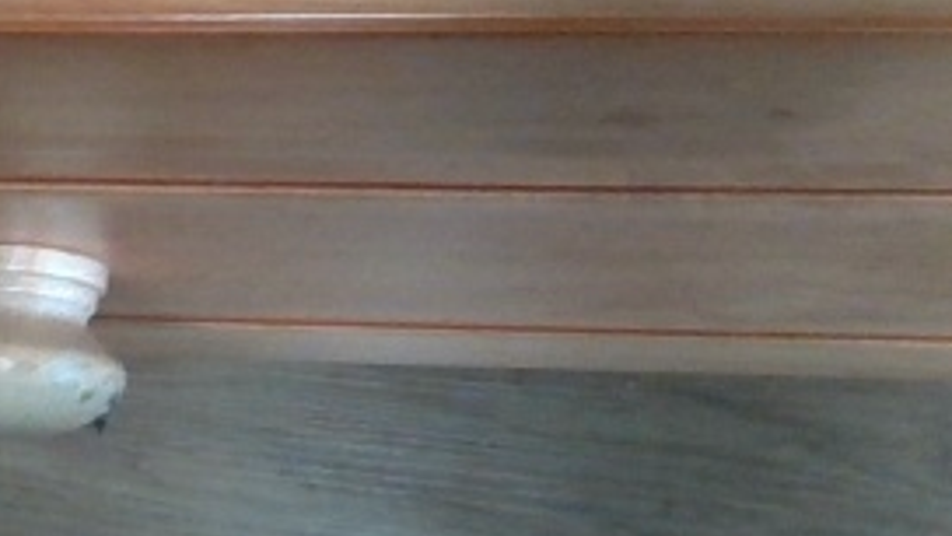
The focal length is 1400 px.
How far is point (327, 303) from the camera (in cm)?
18.4
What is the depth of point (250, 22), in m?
0.10
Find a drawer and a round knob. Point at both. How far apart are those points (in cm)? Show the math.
Drawer: pixel (775, 264), depth ≈ 15.3 cm
Round knob: pixel (19, 369), depth ≈ 15.8 cm
Difference across the image ≈ 8.5 cm
Depth difference = 15.8 - 15.3 = 0.5 cm
Distance = √(difference across the image² + depth difference²) = √(8.5² + 0.5²) = 8.5 cm
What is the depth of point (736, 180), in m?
0.13
